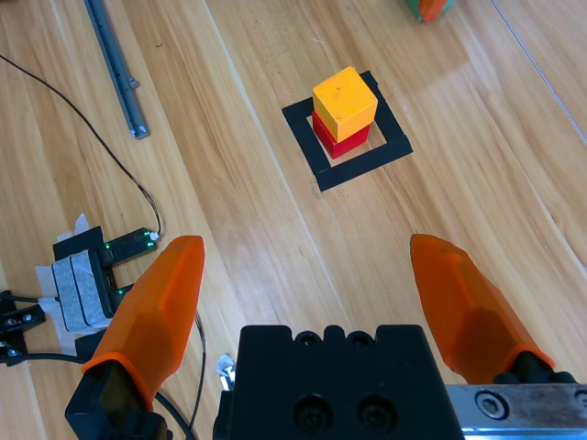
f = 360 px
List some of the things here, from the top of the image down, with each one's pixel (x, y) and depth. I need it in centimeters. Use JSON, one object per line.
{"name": "yellow cube", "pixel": [344, 103], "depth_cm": 29.8}
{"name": "red cube", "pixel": [335, 148], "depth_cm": 34.6}
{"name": "black electronic device", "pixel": [133, 244], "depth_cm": 36.2}
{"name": "black electronic device", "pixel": [116, 295], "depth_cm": 35.8}

